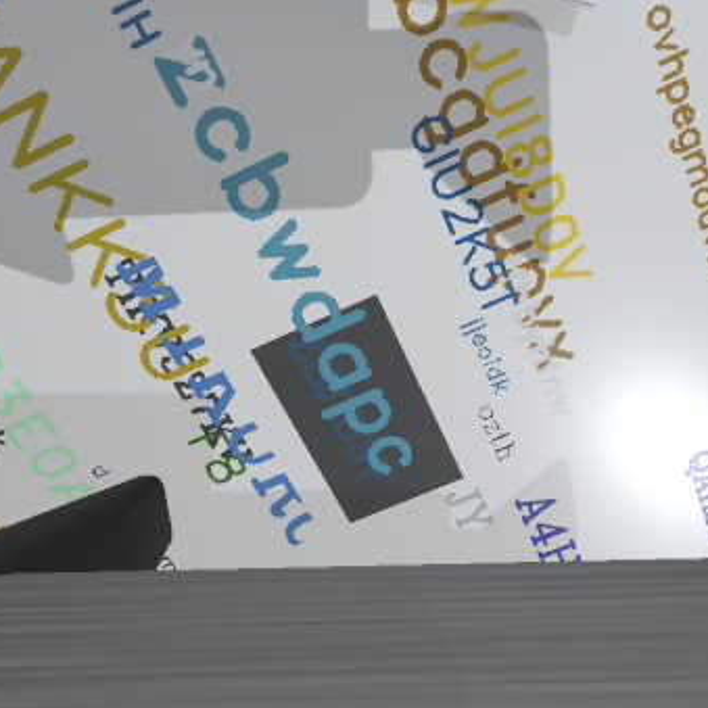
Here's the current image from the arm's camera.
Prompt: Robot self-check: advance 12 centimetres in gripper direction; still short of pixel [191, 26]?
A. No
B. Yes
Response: A.

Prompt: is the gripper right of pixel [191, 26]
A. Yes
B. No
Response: A.

